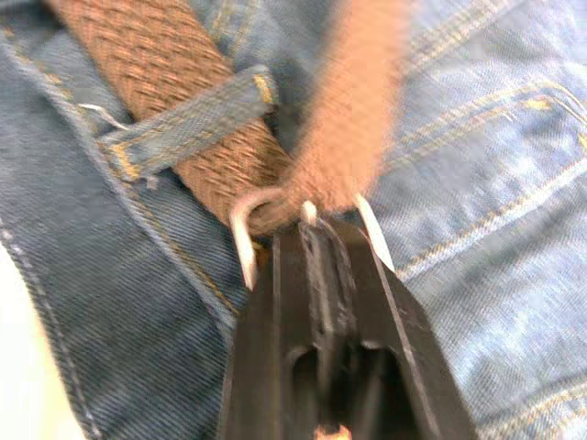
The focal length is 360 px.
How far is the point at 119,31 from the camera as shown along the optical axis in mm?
118

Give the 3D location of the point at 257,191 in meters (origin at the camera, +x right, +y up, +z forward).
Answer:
(-0.010, 0.007, 0.103)

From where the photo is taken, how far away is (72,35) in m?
0.12

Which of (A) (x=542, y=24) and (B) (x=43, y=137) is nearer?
(B) (x=43, y=137)

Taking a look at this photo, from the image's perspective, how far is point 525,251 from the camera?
4.97 inches

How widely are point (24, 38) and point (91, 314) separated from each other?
3.85 inches

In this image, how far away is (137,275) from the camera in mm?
108

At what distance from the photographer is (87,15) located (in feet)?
0.39

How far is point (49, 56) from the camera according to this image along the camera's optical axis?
0.404ft

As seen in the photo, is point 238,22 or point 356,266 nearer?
point 356,266

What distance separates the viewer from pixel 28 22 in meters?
0.12

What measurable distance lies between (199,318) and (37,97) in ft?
0.30

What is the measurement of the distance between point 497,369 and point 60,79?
0.17m

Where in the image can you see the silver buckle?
[246,240]

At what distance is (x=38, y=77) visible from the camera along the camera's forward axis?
11.7 cm

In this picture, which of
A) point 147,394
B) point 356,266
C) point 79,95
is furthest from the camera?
point 79,95

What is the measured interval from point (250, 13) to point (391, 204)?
8.9 centimetres

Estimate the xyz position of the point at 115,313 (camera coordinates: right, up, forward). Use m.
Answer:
(-0.052, -0.029, 0.105)
